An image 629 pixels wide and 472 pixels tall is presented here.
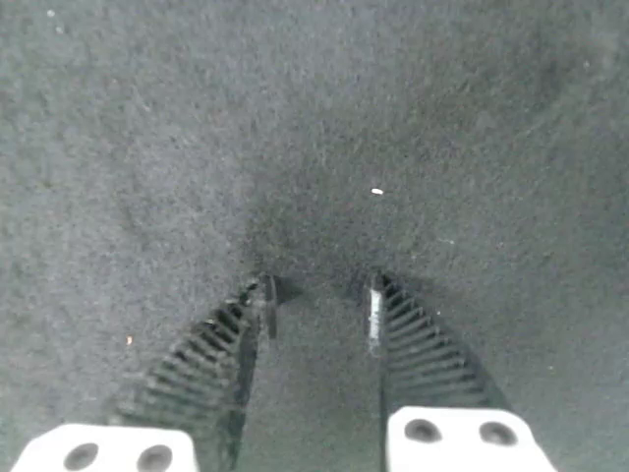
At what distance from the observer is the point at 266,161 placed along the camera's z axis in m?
0.107

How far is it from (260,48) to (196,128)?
0.076ft

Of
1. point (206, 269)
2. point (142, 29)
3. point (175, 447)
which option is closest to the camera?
point (175, 447)

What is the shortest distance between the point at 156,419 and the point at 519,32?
11.0 centimetres

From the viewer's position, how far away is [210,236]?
0.113m

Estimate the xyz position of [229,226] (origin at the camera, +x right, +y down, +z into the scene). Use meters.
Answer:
(-0.020, -0.001, 0.112)

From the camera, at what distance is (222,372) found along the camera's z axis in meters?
0.090

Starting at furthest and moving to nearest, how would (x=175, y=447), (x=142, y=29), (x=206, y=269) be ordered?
(x=206, y=269), (x=142, y=29), (x=175, y=447)

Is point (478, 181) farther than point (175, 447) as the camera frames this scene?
Yes

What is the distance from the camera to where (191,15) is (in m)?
0.095

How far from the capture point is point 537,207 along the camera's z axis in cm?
11.6

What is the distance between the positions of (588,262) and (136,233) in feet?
0.396

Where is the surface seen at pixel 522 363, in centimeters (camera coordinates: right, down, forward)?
(6.4, 4.0, 13.5)

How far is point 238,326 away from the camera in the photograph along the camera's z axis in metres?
0.101

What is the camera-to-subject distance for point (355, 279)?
120 mm

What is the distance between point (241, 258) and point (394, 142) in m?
0.048

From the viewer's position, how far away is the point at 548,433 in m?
0.146

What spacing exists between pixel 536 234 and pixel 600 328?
0.040 meters

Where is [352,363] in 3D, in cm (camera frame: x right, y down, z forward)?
(1.2, 3.9, 13.0)

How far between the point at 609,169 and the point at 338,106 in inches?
2.82

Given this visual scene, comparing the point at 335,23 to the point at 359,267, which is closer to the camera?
the point at 335,23

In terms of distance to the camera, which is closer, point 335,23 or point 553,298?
point 335,23

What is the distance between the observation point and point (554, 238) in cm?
12.0
